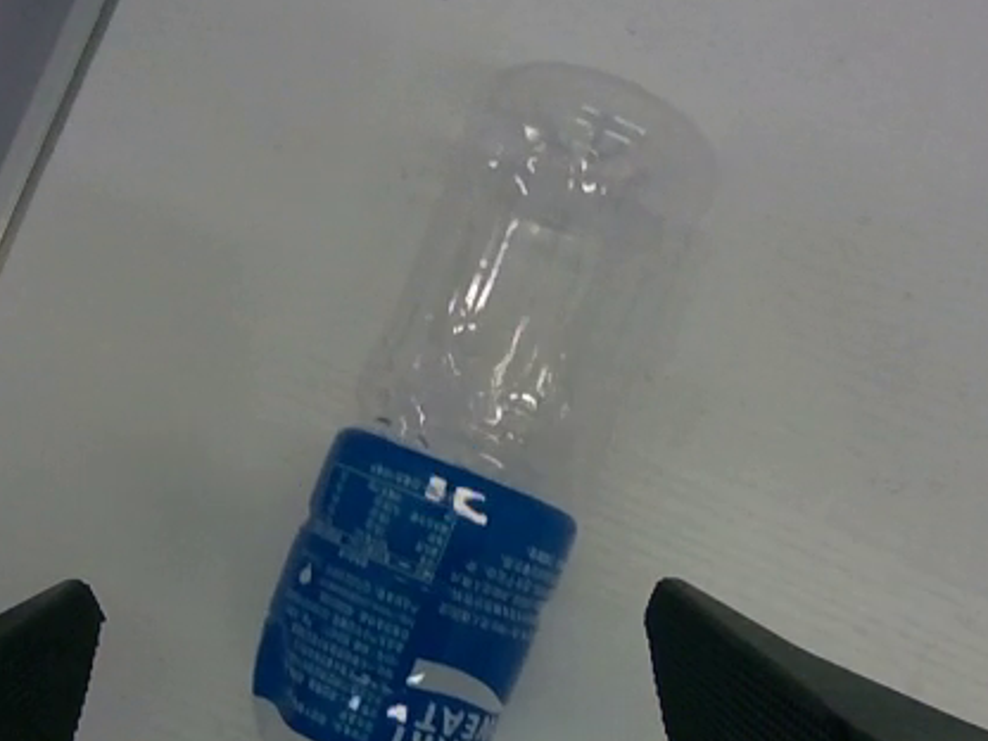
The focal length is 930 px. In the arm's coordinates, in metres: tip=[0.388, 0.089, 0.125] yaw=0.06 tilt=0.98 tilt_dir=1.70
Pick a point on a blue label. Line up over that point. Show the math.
Blue label: pixel (421, 571)
Going straight down, the gripper lands at: (395, 639)
Error right in the picture ≈ 0.006 m
Error up in the picture ≈ 0.015 m
Picture right, in the arm's axes = (cos(yaw), sin(yaw)) = (cos(0.06), sin(0.06)) = (0.998, 0.060)
Picture up, in the arm's axes = (-sin(yaw), cos(yaw)) = (-0.060, 0.998)
Move = error right × picture right + error up × picture up = 0.006 × (0.998, 0.060) + 0.015 × (-0.060, 0.998) = (0.005, 0.015) m
New position = tip + move = (0.388, 0.089) + (0.005, 0.015) = (0.393, 0.104) m
Distance to move = √(0.005² + 0.015²) = 0.016 m
Lined up to begin with (within 0.02 m)? 0.016 < 0.02, so yes
